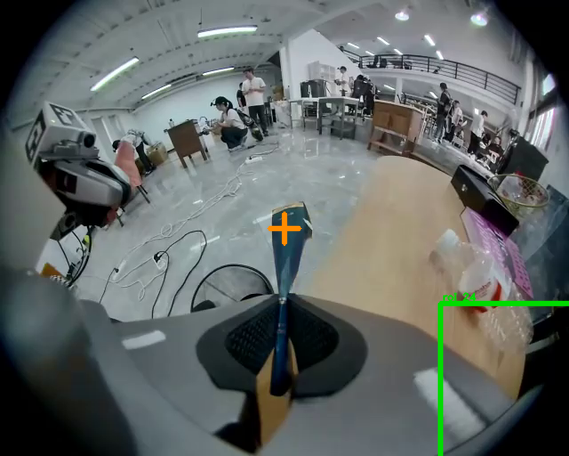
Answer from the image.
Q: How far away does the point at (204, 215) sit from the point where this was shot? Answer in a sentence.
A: From the look of it, the point at (204, 215) is 39.1 in from the camera.
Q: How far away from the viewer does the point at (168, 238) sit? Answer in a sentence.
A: The distance between the camera and the point at (168, 238) comes out to 33.8 in.
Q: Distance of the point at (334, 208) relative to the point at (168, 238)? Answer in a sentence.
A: A string stretched from the point at (168, 238) to the point at (334, 208) would measure 49.7 in.
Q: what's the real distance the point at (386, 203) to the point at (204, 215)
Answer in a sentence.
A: The actual distance between the point at (386, 203) and the point at (204, 215) is close to 45.1 in.
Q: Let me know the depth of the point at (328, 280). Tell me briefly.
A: The depth of the point at (328, 280) is 5.7 in.
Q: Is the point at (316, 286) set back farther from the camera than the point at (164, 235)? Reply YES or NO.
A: NO
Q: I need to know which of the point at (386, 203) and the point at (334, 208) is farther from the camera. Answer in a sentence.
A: Of the point at (386, 203) and the point at (334, 208), the more remote from the camera is the point at (334, 208).
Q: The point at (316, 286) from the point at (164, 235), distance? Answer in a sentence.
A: The actual distance between the point at (316, 286) and the point at (164, 235) is close to 49.2 in.
